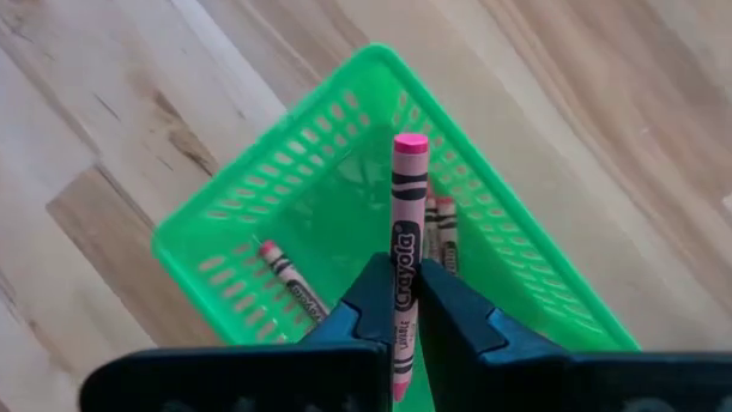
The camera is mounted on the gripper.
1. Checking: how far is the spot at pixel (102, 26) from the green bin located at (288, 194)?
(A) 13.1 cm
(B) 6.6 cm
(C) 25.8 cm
(A)
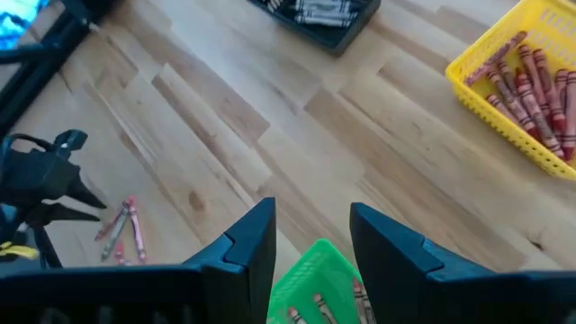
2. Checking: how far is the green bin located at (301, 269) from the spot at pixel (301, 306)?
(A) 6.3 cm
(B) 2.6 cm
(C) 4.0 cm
(A)
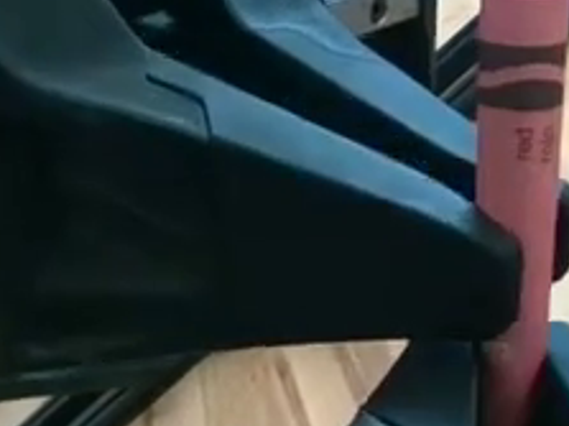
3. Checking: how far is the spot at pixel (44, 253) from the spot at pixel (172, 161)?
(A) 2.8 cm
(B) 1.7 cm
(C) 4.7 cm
(A)
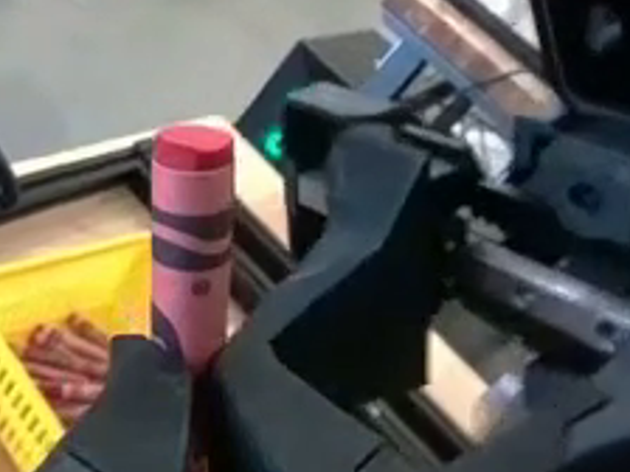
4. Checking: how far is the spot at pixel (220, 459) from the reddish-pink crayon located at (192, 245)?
2.2 cm
